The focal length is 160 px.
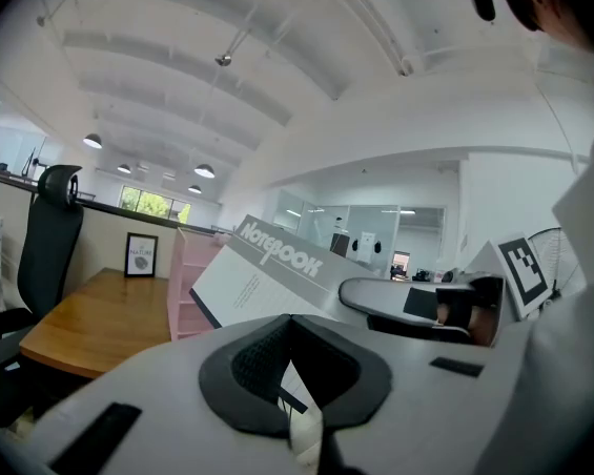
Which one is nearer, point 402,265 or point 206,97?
point 206,97

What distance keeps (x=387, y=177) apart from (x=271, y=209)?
2.78 m

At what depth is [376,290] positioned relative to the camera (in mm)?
110

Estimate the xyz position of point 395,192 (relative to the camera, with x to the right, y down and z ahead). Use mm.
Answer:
(2119, -951, 3046)

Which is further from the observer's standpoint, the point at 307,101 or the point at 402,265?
the point at 402,265

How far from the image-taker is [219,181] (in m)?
5.29

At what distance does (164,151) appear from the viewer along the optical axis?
12.220 ft

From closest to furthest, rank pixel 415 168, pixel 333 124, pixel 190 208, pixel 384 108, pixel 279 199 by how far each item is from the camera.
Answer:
1. pixel 384 108
2. pixel 333 124
3. pixel 415 168
4. pixel 279 199
5. pixel 190 208

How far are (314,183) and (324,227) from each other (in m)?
1.29

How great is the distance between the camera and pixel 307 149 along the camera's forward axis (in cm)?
245.8

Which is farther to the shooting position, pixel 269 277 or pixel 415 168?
pixel 415 168

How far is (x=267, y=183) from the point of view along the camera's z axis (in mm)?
3285

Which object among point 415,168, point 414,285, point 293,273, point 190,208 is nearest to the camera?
point 414,285

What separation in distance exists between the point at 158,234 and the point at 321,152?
89.75 inches

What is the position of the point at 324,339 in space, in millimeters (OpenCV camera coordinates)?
(14, 53, 73)

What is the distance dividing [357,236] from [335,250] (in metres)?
2.10

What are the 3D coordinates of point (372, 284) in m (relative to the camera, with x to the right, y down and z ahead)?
(0.058, 0.036, 0.114)

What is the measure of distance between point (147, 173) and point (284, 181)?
473.3 centimetres

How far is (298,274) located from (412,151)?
1.82m

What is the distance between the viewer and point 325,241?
13.781ft

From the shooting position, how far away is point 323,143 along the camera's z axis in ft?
7.24

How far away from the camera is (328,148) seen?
83.12 inches

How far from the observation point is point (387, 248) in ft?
9.99
